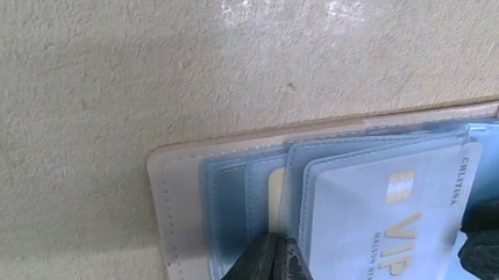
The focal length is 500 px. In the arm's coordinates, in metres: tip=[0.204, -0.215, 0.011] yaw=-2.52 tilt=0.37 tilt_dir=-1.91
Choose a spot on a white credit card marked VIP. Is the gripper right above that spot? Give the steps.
White credit card marked VIP: pixel (389, 229)
Spot straight below the gripper: (269, 229)
Gap right in the image ≈ 0.036 m
Gap up in the image ≈ -0.003 m
Image right, in the arm's axes = (cos(yaw), sin(yaw)) = (cos(-2.52), sin(-2.52)) = (-0.813, -0.582)
Image up, in the arm's axes = (-sin(yaw), cos(yaw)) = (0.582, -0.813)
Move = gap right * image right + gap up * image up = 0.036 * (-0.813, -0.582) + (-0.003) * (0.582, -0.813) = (-0.031, -0.019) m
Target = tip + move = (0.204, -0.215) + (-0.031, -0.019) = (0.173, -0.234) m
Length of the move = sqrt((-0.031)^2 + (-0.019)^2) = 0.036 m
Lined up (within 0.02 m)? 0.036 >= 0.02, so no
